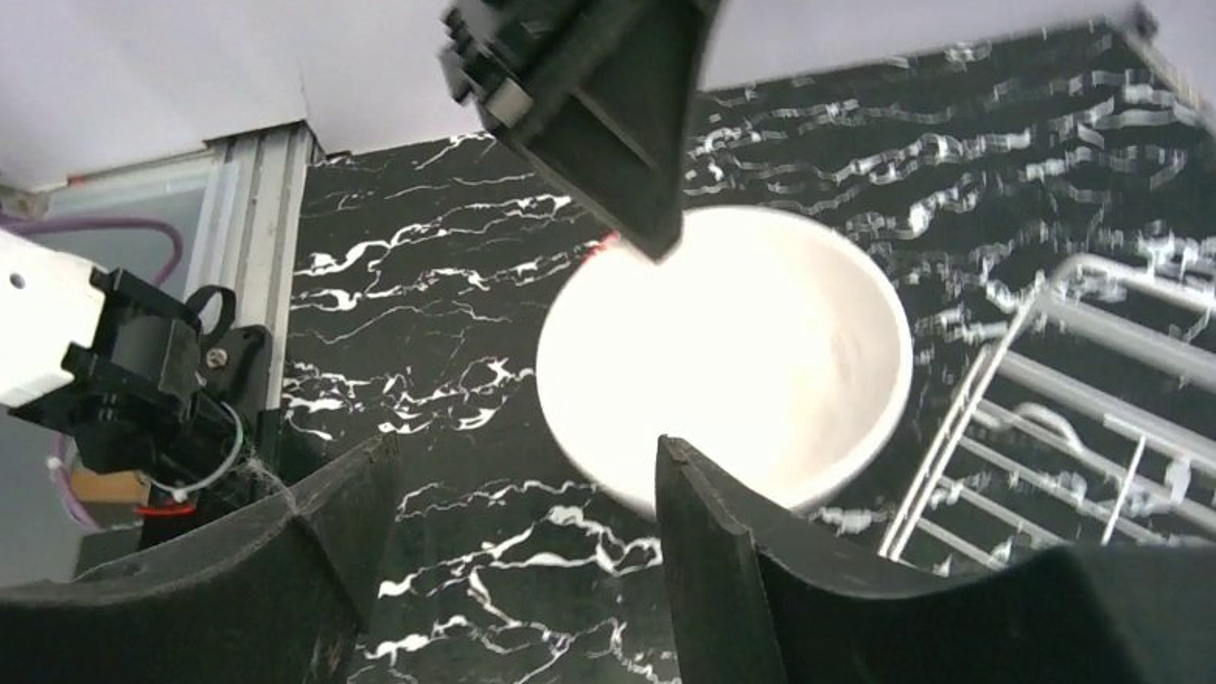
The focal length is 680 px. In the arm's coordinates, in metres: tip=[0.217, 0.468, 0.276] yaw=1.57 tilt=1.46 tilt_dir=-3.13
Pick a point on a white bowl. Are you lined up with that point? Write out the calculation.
White bowl: at (733, 348)
Where the gripper would land if lowered vertically: (591, 662)
Offset right in the picture ≈ 0.066 m
Offset up in the picture ≈ 0.075 m
Picture right, in the arm's axes = (cos(yaw), sin(yaw)) = (cos(1.57), sin(1.57)) = (0.001, 1.000)
Picture up, in the arm's axes = (-sin(yaw), cos(yaw)) = (-1.000, 0.001)
Move = offset right × picture right + offset up × picture up = 0.066 × (0.001, 1.000) + 0.075 × (-1.000, 0.001) = (-0.075, 0.066) m
Goal = tip + move = (0.217, 0.468) + (-0.075, 0.066) = (0.142, 0.534) m
Length of the move = √((-0.075)² + 0.066²) = 0.100 m
Lined up (within 0.02 m)? 0.100 ≥ 0.02, so no
